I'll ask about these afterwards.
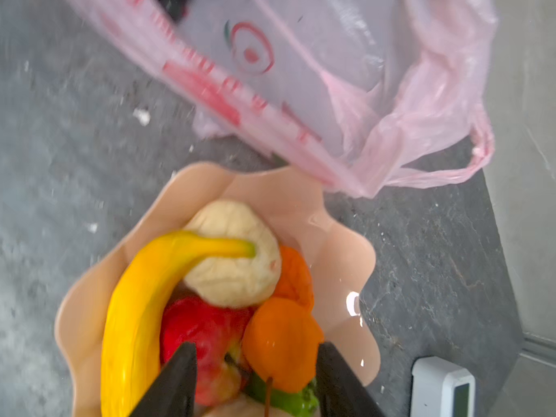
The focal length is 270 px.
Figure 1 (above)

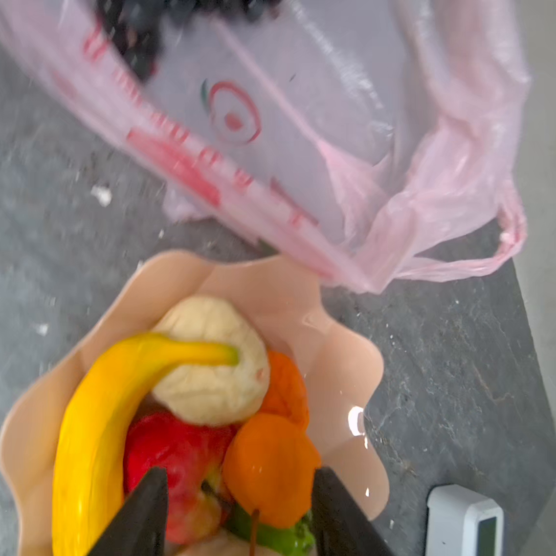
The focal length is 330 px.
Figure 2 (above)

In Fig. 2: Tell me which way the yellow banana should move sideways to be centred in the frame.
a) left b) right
b)
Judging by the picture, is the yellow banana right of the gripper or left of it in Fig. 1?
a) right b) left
b)
